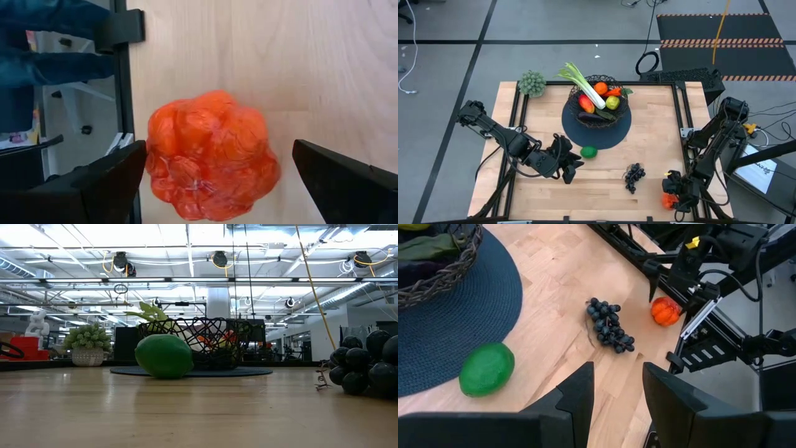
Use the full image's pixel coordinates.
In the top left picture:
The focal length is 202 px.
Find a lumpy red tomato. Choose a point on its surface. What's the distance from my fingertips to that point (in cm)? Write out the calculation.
Where the fingertips would meet: pixel (219, 147), depth ≈ 10.9 cm
Lumpy red tomato: pixel (208, 124), depth ≈ 10.0 cm
Ahead = object depth - fingertip depth = 10.0 - 10.9 = -0.9 cm
Right of the fingertips ≈ -0.6 cm
Down from the fingertips ≈ -1.3 cm
Total distance = √(ahead² + right² + down²) = √((-0.9)² + (-0.6)² + (-1.3)²) = 1.7 cm
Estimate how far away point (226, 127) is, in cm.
9.9
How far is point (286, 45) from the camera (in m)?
0.125
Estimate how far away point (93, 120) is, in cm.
134.5
